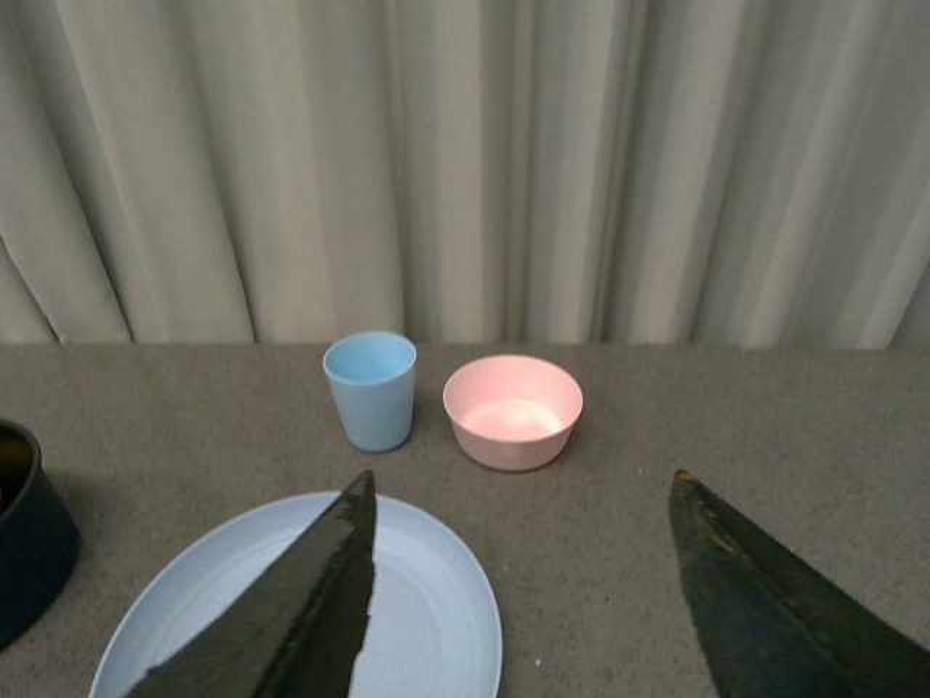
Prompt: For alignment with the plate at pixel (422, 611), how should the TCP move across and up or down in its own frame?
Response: Approximately 3.6 centimetres left and 25.4 centimetres down.

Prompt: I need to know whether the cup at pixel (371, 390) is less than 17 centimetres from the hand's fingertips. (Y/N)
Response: N

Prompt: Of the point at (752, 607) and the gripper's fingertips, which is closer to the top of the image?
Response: The gripper's fingertips are closer to the top edge than the point at (752, 607).

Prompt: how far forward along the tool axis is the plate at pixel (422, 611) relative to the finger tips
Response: Roughly 16.0 centimetres ahead of the tips.

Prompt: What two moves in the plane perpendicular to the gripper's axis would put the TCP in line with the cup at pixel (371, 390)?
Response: Move 8.3 centimetres left and 18.2 centimetres down.

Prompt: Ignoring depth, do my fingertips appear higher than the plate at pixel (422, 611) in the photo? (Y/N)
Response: Y.

